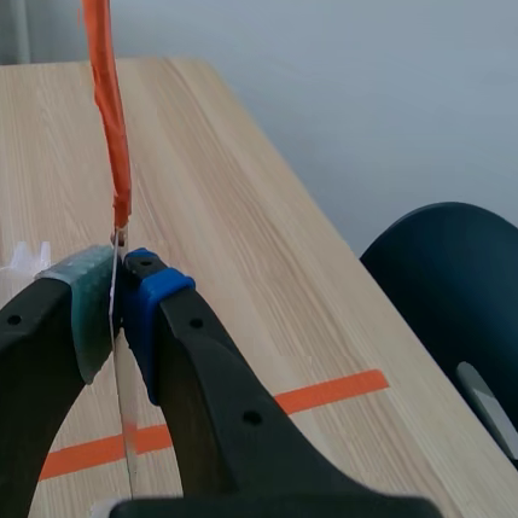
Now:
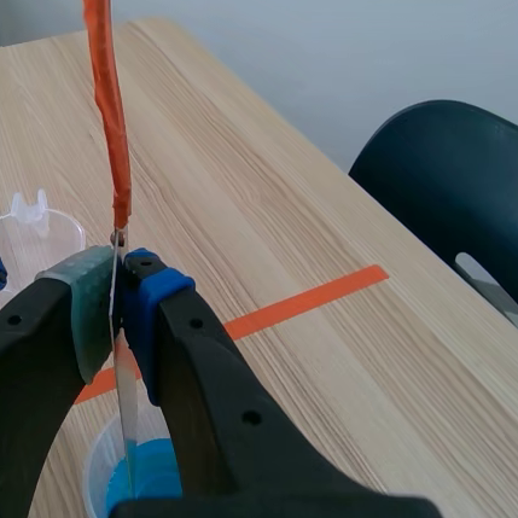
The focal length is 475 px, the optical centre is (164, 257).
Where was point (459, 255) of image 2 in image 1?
[461, 364]
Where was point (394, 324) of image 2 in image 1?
[387, 441]
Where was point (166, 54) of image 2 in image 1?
[196, 100]
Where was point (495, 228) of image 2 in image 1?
[504, 348]
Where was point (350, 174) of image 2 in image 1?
[362, 261]
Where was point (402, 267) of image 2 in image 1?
[404, 377]
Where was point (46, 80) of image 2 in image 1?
[72, 108]
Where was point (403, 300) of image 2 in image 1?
[400, 415]
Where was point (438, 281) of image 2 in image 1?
[439, 400]
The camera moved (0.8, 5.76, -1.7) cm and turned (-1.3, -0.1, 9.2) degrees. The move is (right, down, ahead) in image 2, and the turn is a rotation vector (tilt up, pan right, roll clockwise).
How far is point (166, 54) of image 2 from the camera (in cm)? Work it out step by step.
In image 1: (196, 100)
Lens distortion: small
Without the rotation = (196, 100) rotated by (1.3, 0.1, -9.2) degrees = (170, 85)
Shift in y = 85 - 54 = 31 px
Pixels from centre = 85 - 257 = -172 px
Depth = (focal length * move down - pixels from centre * move ahead) / shift = (475 * 5.76 - (-172) * (-1.7)) / 31 = (2736 - 292.4) / 31 = 2443.6 / 31 = 78.8 cm
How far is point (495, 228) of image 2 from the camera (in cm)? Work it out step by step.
In image 1: (504, 348)
Lens distortion: too large to triangulate
Depth by eye: about 50.5 cm
